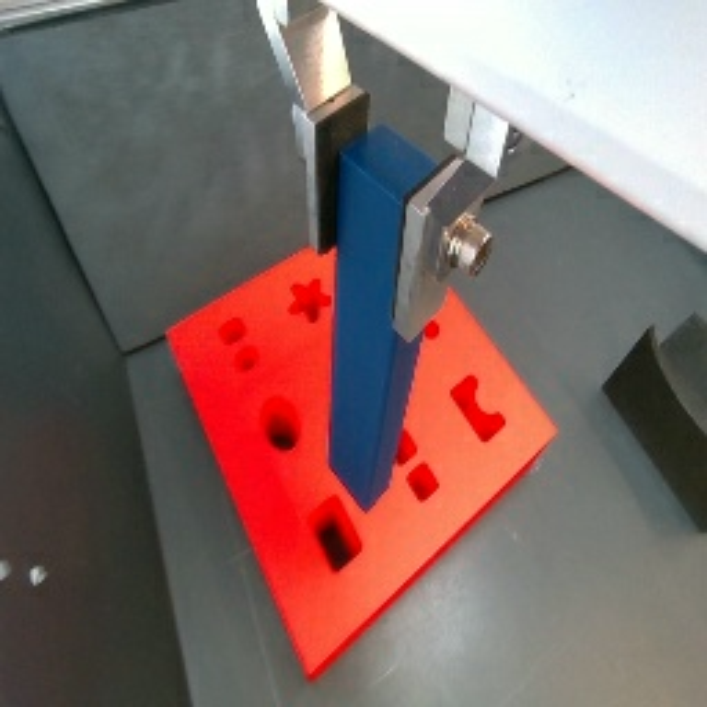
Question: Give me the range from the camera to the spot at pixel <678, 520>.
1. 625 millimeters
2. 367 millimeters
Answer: 2

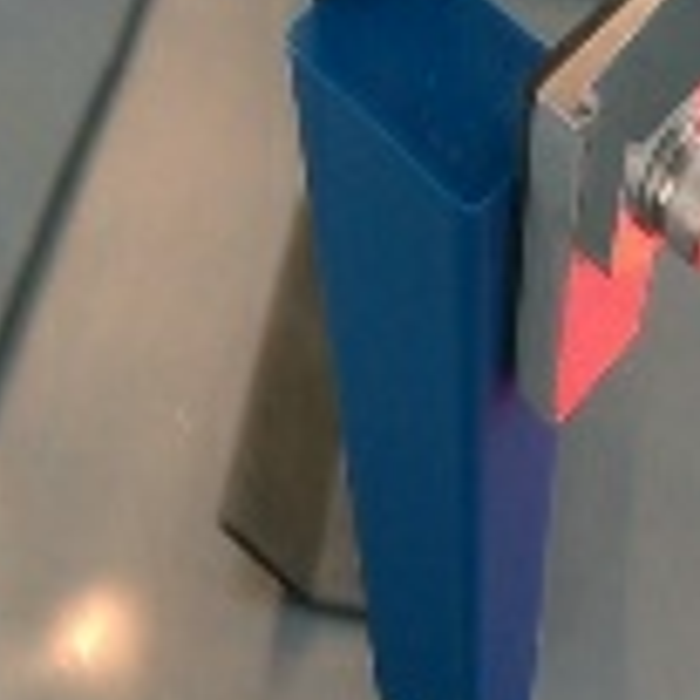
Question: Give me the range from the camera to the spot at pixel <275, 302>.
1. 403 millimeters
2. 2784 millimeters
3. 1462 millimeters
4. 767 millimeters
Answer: 1

